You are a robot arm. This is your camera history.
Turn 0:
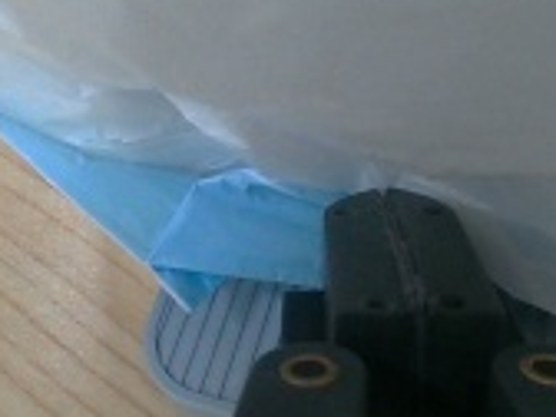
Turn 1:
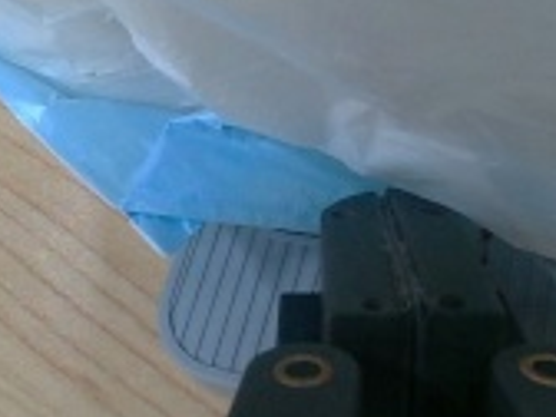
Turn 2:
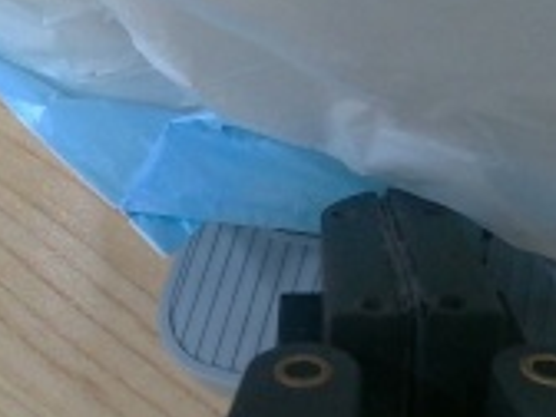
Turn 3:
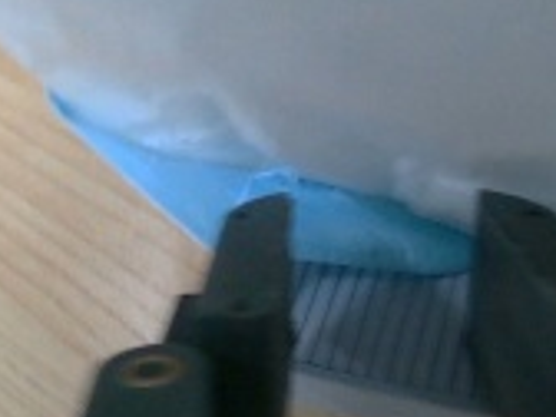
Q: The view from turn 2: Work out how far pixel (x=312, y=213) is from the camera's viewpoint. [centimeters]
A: About 10 centimetres from the camera.
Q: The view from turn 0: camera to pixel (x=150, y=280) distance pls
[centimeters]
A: The depth is 15 centimetres.
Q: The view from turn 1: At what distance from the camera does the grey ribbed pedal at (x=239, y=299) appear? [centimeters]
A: I'd say 10 centimetres.
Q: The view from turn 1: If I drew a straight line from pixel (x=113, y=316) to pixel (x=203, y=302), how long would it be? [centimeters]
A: That's roughly 4 centimetres.
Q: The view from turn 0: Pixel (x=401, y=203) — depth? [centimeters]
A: I'd estimate 10 centimetres.
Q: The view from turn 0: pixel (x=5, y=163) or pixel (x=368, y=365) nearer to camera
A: It looks like pixel (x=368, y=365) is nearer.
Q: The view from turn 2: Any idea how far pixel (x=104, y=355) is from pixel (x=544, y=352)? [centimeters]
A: Around 8 centimetres.
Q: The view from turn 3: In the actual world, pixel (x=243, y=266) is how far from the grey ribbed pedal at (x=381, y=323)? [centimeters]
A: It's about 4 centimetres.
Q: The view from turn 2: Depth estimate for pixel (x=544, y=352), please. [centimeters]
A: 7 centimetres or so.
